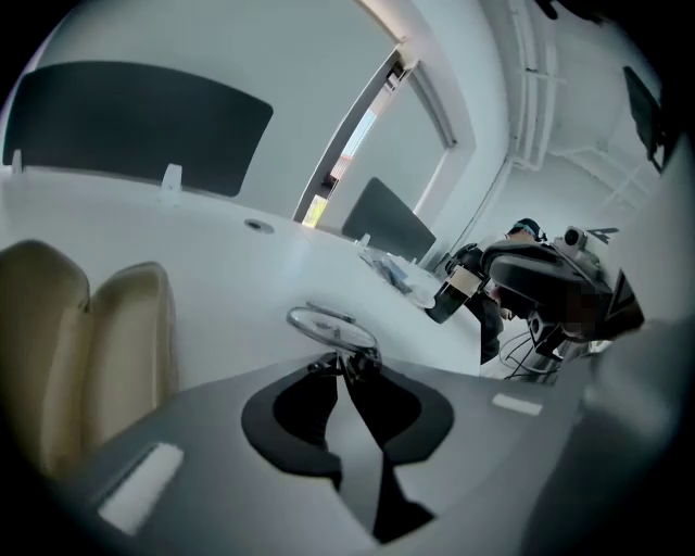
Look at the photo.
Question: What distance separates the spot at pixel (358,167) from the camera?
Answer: Looks like 0.726 m.

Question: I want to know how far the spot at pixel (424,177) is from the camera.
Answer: Depth: 1.036 m.

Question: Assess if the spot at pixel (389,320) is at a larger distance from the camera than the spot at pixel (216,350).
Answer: Yes.

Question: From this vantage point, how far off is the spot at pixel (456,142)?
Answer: It's roughly 0.904 m from the lens.

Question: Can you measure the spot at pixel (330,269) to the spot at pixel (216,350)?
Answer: Looks like 0.247 m.

